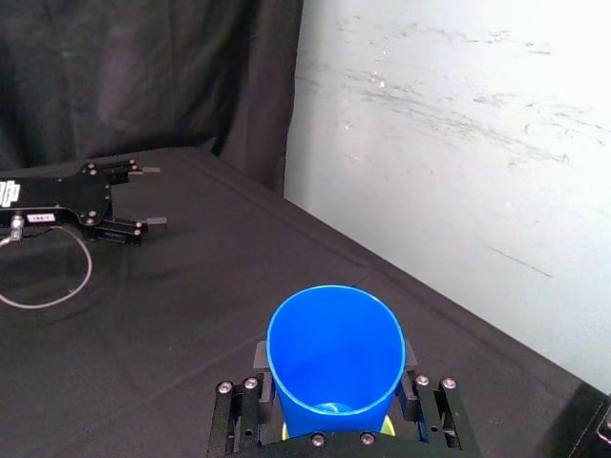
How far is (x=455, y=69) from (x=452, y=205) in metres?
0.24

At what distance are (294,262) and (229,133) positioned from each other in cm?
50.8

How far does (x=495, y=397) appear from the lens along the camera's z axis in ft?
1.15

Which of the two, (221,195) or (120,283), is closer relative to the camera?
(120,283)

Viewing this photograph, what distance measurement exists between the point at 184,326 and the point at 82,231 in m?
0.14

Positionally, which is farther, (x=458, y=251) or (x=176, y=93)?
(x=176, y=93)

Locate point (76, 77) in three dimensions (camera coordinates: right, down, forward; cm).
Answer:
(-43.5, -29.5, 69.8)

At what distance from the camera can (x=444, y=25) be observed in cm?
63.5

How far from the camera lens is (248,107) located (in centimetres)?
86.3

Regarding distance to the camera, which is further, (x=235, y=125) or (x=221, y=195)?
(x=235, y=125)

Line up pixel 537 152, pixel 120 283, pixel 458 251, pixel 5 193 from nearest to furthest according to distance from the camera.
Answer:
pixel 5 193 < pixel 120 283 < pixel 537 152 < pixel 458 251

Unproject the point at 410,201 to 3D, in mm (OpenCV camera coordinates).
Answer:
(213, -70, 788)

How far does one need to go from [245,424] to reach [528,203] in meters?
0.61

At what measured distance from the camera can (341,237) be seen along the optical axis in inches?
22.69

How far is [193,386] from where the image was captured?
1.093 ft

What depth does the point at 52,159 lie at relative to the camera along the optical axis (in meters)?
0.75

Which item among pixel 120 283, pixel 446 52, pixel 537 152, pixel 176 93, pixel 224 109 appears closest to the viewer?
pixel 120 283

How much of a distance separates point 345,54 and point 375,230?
0.40 metres

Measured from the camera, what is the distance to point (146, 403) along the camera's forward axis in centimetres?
31.6

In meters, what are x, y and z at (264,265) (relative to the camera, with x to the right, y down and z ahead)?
(-0.059, 0.041, 0.498)

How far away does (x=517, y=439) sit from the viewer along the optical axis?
0.32 m

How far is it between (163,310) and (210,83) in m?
0.57

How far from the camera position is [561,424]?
33.0 centimetres
